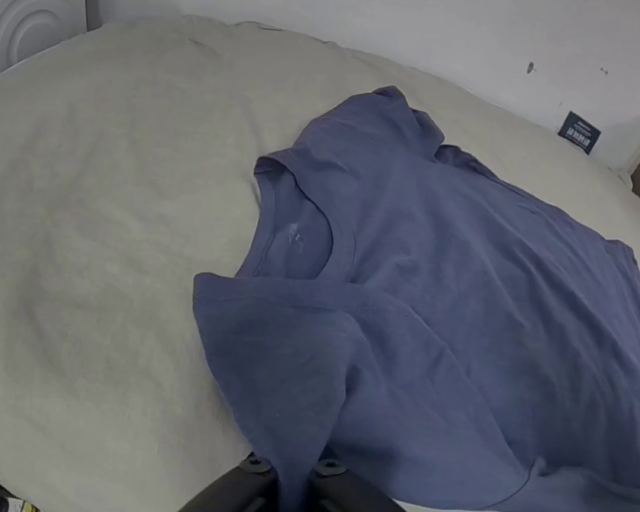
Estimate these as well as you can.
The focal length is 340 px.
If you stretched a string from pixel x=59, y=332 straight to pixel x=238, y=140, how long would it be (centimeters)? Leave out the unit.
27.6

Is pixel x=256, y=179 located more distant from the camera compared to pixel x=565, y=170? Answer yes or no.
no

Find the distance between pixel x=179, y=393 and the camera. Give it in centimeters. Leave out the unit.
17.6

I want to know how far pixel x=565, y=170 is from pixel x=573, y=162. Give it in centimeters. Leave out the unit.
16.7

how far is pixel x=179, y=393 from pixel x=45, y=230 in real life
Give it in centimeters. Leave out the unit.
19.4

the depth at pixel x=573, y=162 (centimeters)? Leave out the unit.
77.2

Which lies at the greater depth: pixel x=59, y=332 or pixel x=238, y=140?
pixel x=238, y=140

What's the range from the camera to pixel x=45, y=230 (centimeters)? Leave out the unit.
22.6

